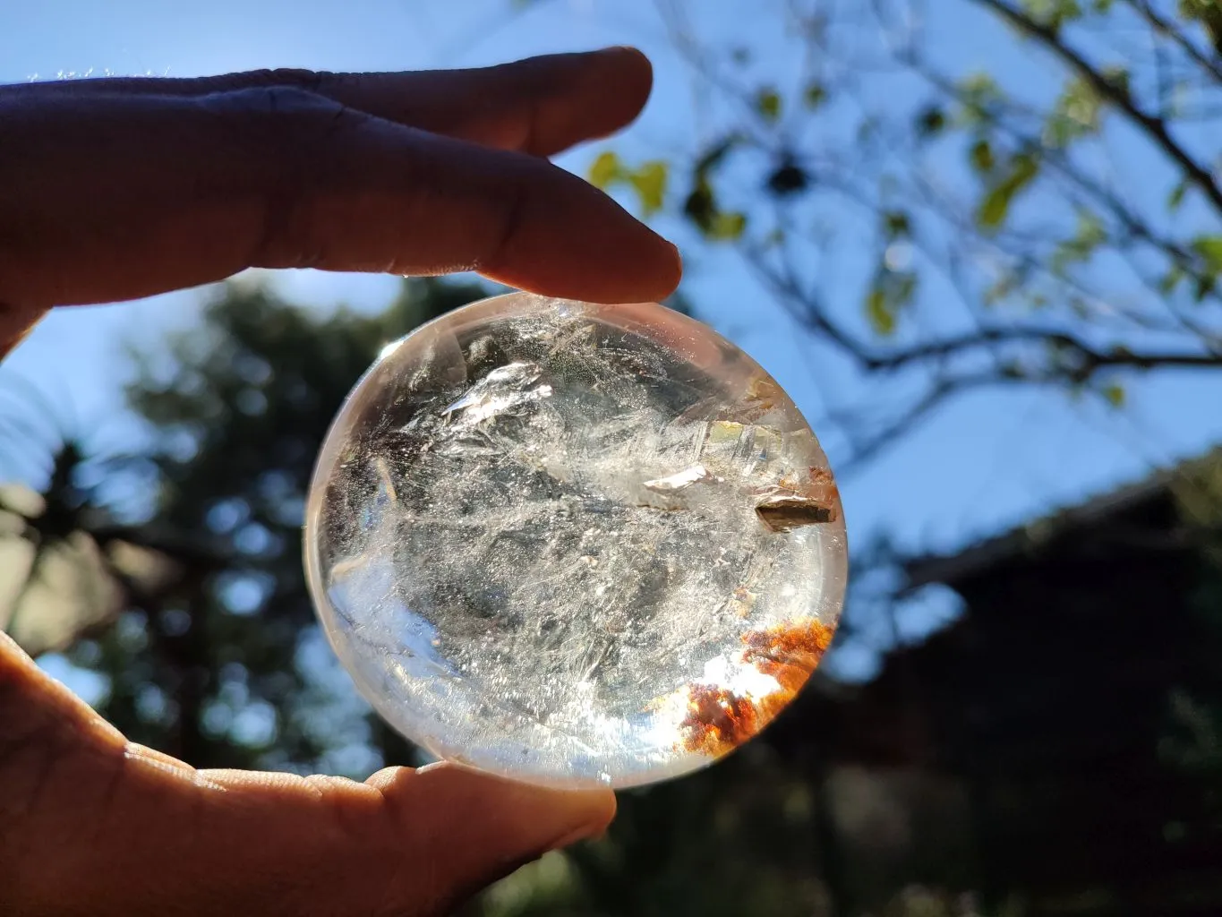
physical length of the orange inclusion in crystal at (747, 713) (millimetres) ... 22
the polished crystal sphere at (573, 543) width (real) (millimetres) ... 63
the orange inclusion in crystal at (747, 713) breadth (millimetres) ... 10
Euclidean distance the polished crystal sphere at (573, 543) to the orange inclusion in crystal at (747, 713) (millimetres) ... 30
